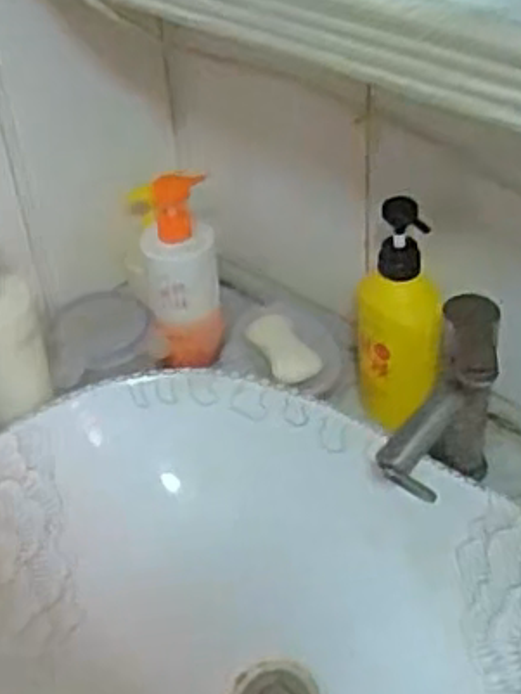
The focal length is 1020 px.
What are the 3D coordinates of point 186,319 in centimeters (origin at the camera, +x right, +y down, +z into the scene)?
(-7.2, -2.6, 97.0)

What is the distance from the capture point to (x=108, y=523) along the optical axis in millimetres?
914

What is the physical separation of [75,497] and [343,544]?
9.55 inches

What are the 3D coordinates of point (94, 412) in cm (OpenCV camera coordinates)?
(-15.4, 6.1, 93.6)

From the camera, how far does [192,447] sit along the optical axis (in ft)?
3.069

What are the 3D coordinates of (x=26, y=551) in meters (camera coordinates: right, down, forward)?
(-0.203, 0.177, 0.880)

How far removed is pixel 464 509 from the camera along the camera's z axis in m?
0.834

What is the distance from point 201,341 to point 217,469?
134 mm

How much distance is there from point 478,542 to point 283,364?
0.265m

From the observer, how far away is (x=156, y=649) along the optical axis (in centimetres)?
86.0

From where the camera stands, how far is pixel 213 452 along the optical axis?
92.7cm

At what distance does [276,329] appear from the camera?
100.6cm

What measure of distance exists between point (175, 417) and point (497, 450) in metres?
0.293

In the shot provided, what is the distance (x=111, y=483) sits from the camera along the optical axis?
92.7 centimetres

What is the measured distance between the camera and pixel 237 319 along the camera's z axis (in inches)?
40.55

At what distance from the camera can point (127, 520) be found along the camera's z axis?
91.8 cm
